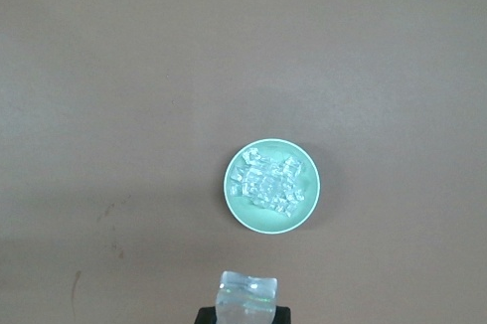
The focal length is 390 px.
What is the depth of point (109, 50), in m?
0.565
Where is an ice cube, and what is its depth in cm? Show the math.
Position in the image: (247, 298)
Edge pixels: (215, 311), (274, 317)
Apparent size = sqrt((274 - 215)^2 + (317 - 311)^2) = 59 px
Actual size ≈ 2.2 cm
Depth = focal length * actual size / apparent size = 390 * 2.2 / 59 = 14.5 cm
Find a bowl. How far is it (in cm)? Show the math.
Position in the image: (262, 221)
Edge pixels: (271, 138), (271, 234)
Apparent size = 234 - 138 = 96 px
Actual size ≈ 13.8 cm
Depth = focal length * actual size / apparent size = 390 * 13.8 / 96 = 56.1 cm
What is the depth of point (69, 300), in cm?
61.4
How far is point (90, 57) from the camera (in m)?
0.566
